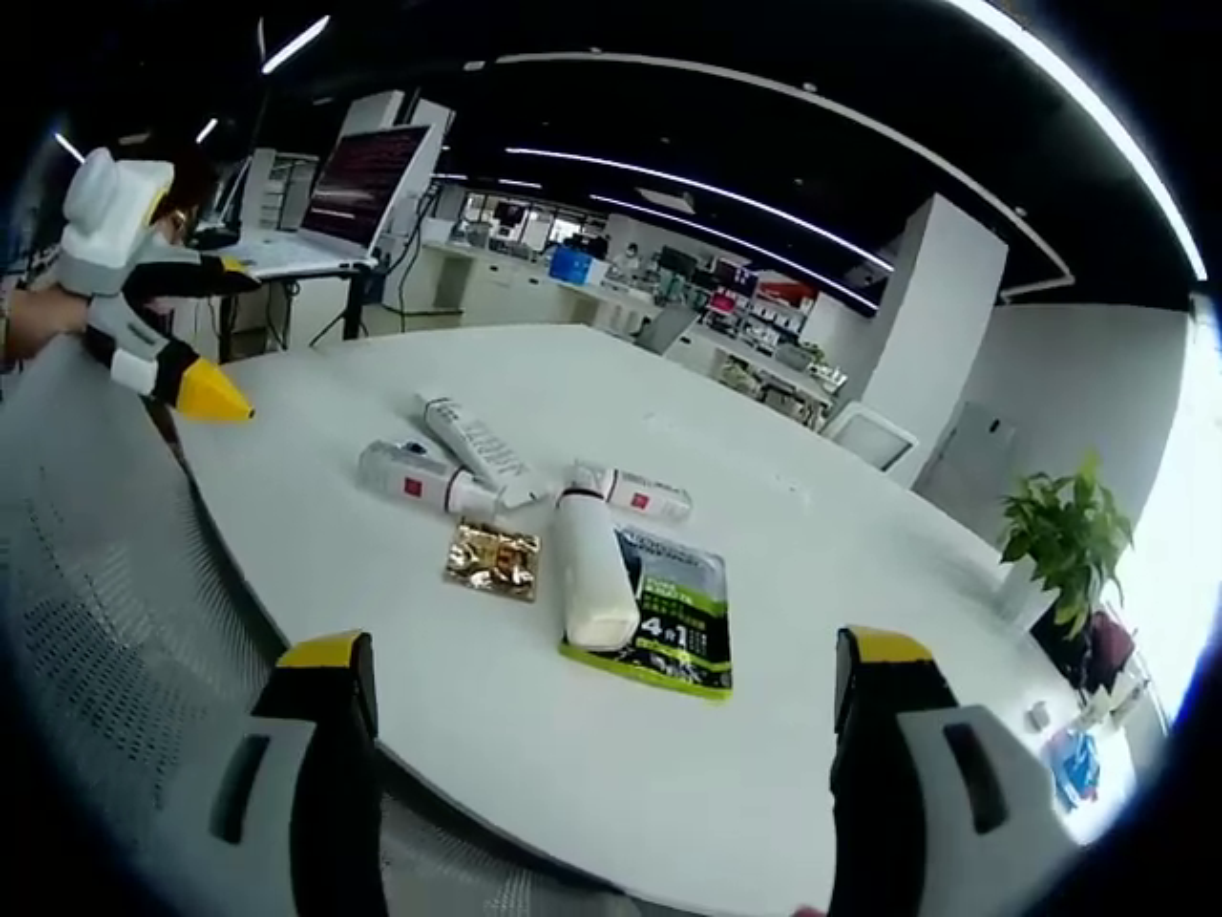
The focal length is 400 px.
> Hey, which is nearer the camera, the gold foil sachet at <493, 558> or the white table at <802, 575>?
gold foil sachet
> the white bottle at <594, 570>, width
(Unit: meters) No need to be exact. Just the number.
0.04
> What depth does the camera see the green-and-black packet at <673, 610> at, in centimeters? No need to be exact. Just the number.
28
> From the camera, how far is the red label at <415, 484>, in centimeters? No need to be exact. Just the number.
29
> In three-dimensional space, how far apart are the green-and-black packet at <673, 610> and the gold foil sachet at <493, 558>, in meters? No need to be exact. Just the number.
0.13
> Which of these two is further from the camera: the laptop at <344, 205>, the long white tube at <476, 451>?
laptop
